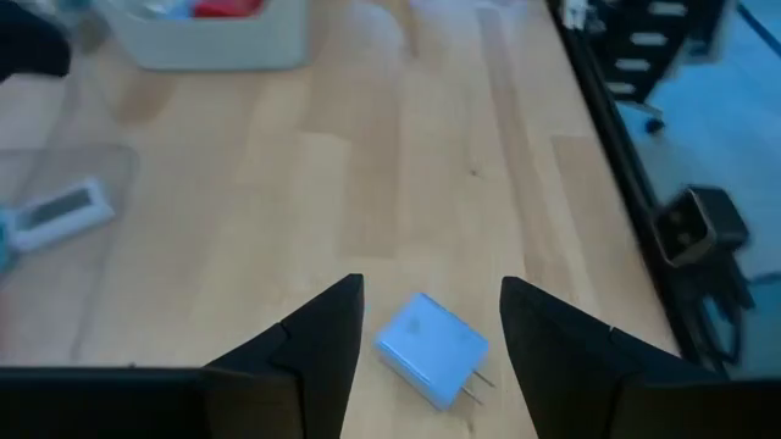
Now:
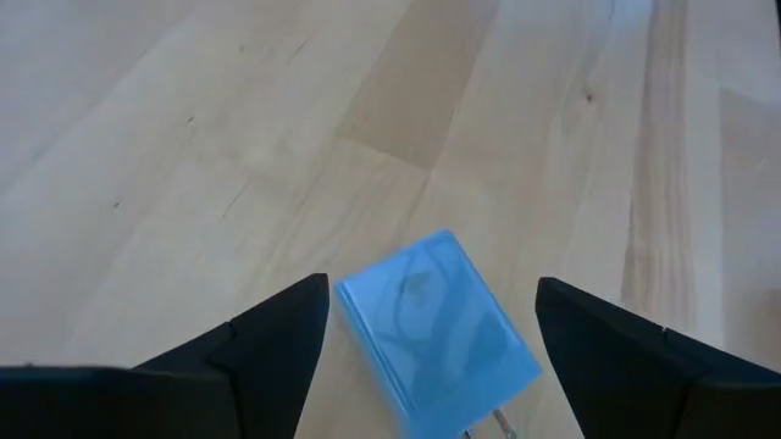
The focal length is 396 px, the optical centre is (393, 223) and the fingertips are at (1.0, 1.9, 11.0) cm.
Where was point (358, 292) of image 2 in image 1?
[386, 340]
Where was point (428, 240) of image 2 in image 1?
[411, 302]
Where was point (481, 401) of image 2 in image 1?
[462, 368]
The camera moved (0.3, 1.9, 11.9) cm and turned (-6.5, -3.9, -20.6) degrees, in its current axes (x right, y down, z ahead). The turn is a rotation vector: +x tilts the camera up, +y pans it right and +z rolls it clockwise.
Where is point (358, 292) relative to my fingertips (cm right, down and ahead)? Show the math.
In image 1: (386, 340)
Lens distortion: small
Corrected for the turn = (386, 340) rotated by (6.5, 3.9, 20.6) degrees = (380, 288)
Shift in x = 380 − 358 = 22 px
Pixels from centre = 380 − 393 = -13 px
Depth = (focal length × move right − pixels from centre × move ahead) / shift = (396 × 0.3 − (-13) × 11.9) / 22 = (118.8 − (-154.7)) / 22 = 273.5 / 22 = 12.4 cm
Right of the camera = (x − centre x) × depth / focal length = (358 − 393) × 12.4 / 396 = -1.1 cm
Down from the camera = (y − centre y) × depth / focal length = (292 − 223) × 12.4 / 396 = 2.2 cm
From the fingertips = (right, down, depth) − fingertips = (-1.1, 2.2, 12.4) − (1.0, 1.9, 11.0) = (-2.1, 0.3, 1.4) cm
Between the fingers? maybe
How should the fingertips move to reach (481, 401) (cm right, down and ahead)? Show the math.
In image 1: (462, 368)
Lens distortion: small
Corrected for the turn = (462, 368) rotated by (6.5, 3.9, 20.6) degrees = (440, 340)
Shift in y = 340 − 401 = -61 px
Pixels from centre = 340 − 223 = 117 px
Depth = (focal length × move down − pixels from centre × move ahead) / shift = (396 × 1.9 − 117 × 11.9) / (-61) = (752.4 − 1392.3) / (-61) = -639.9 / (-61) = 10.5 cm
Right of the camera = (x − centre x) × depth / focal length = (481 − 393) × 10.5 / 396 = 2.3 cm
Down from the camera = (y − centre y) × depth / focal length = (401 − 223) × 10.5 / 396 = 4.7 cm
From the fingertips = (right, down, depth) − fingertips = (2.3, 4.7, 10.5) − (1.0, 1.9, 11.0) = (1.3, 2.8, -0.5) cm
Between the fingers? no
